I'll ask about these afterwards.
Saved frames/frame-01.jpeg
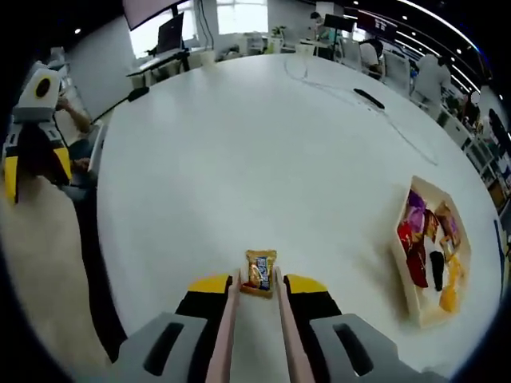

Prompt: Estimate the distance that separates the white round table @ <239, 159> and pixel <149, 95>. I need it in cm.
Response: 54.2

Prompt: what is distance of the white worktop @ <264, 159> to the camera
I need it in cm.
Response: 21.6

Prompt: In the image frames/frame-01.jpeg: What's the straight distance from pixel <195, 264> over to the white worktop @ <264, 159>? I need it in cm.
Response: 14.9

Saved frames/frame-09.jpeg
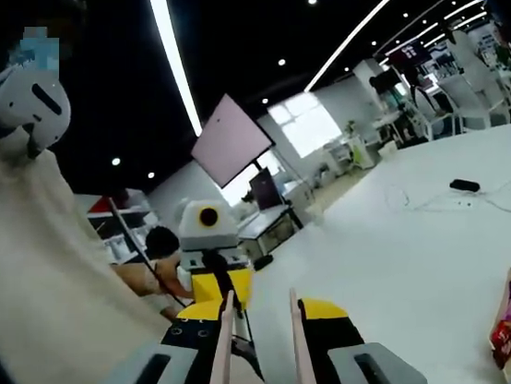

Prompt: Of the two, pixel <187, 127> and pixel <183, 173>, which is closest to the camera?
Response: pixel <187, 127>

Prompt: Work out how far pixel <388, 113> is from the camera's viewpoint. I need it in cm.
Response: 328.1

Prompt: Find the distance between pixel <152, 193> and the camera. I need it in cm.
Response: 467.2

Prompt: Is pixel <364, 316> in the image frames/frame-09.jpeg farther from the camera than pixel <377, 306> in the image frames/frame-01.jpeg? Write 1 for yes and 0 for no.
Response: 1

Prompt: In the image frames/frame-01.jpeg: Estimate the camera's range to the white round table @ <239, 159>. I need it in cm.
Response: 21.7

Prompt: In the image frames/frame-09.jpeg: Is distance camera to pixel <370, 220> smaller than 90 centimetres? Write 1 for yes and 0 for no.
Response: 1

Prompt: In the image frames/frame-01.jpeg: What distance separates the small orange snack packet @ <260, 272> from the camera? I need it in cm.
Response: 13.5

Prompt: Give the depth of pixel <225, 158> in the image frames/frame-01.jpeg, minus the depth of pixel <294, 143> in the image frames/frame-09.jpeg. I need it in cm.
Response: -487.4

